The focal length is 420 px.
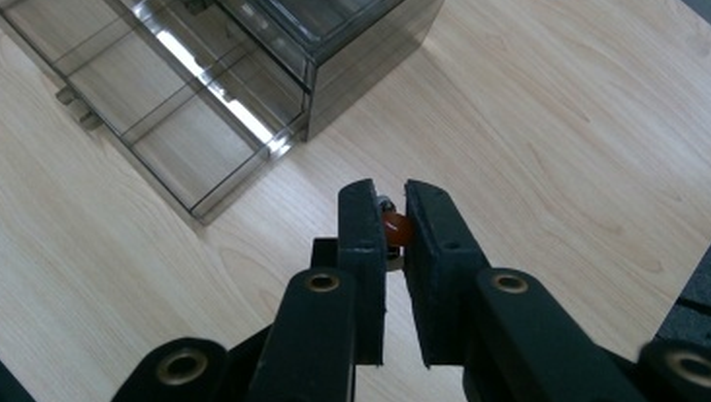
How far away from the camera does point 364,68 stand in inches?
10.80

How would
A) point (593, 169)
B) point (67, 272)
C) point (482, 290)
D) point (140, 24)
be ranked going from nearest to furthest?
point (482, 290)
point (67, 272)
point (140, 24)
point (593, 169)

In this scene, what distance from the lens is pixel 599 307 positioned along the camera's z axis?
1.029 ft

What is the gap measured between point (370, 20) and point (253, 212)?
14.8cm

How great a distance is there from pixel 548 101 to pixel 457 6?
4.46 inches

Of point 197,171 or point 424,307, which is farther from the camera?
point 197,171

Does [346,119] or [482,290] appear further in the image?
[346,119]

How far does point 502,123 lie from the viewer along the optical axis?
33.9cm

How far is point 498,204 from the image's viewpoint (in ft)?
1.05

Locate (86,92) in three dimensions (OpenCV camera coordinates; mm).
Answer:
(-192, -78, 296)

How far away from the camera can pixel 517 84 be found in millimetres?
350

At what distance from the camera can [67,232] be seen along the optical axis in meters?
0.27

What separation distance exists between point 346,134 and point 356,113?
0.78 inches

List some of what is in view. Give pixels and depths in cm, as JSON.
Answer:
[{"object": "drawer", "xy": [136, 80], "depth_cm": 30.3}]

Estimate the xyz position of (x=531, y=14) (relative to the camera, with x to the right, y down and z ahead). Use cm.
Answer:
(15.7, -16.7, 37.1)

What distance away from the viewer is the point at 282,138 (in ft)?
1.01

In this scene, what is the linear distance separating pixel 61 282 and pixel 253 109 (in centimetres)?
16.8

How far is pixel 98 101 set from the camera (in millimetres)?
295
